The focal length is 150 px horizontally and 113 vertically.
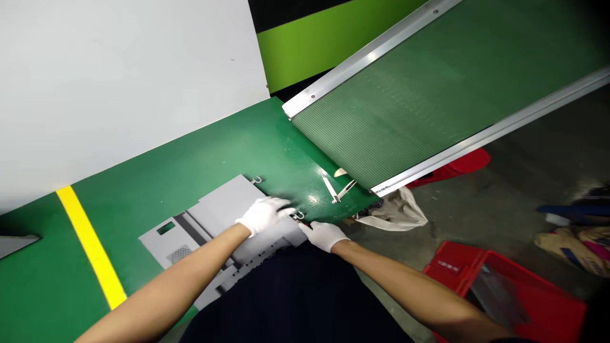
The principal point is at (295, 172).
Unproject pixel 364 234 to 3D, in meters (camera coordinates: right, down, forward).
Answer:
(0.565, 0.673, 1.247)

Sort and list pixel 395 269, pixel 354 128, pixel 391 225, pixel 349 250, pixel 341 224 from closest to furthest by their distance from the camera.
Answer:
pixel 395 269 < pixel 349 250 < pixel 354 128 < pixel 391 225 < pixel 341 224

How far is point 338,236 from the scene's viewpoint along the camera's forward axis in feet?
1.349

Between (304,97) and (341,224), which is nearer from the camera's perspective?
(304,97)

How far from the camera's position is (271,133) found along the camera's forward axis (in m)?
0.631

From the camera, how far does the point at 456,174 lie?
3.144 feet

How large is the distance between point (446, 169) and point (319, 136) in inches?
39.12

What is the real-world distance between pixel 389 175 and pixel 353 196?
16.4 centimetres

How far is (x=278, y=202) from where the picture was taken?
0.420 m

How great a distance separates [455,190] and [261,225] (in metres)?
1.902

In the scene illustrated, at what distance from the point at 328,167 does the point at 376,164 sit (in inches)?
6.89

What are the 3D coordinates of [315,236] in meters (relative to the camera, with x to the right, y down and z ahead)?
(0.054, 0.242, 0.429)

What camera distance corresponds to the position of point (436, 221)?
1.366 metres

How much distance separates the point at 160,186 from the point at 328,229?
64.6cm

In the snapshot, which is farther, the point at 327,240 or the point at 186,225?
the point at 186,225

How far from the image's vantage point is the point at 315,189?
0.561 metres

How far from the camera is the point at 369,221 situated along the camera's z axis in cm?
71.8

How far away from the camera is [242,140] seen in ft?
2.059

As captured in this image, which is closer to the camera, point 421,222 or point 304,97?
point 304,97

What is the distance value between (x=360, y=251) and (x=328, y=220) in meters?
0.176

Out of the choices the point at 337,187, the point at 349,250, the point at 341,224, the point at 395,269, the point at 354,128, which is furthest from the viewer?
the point at 341,224

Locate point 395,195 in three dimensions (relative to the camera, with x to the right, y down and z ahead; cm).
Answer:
(58.5, 18.1, 89.0)

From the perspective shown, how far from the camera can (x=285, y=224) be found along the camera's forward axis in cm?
48.6
